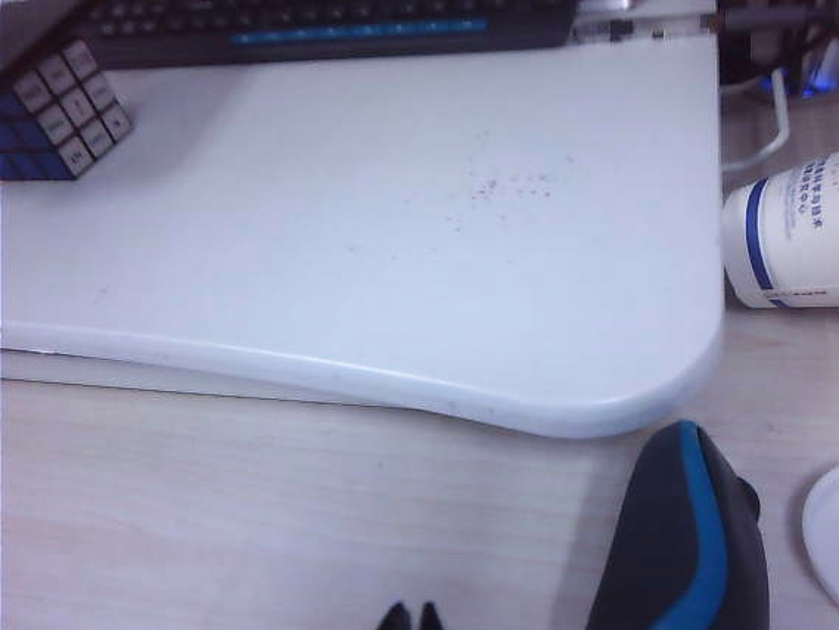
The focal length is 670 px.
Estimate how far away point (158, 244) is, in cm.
31.6
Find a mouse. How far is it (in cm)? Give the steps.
Position in the image: (681, 592)
Endpoints: (606, 564), (766, 564)
Size in pixels = 766 - 606 = 160 px
Physical size ≈ 4.3 cm
Depth = focal length × physical size / size in pixels = 670 × 4.3 / 160 = 18.0 cm
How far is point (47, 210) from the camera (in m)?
0.360
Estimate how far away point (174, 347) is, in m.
0.265
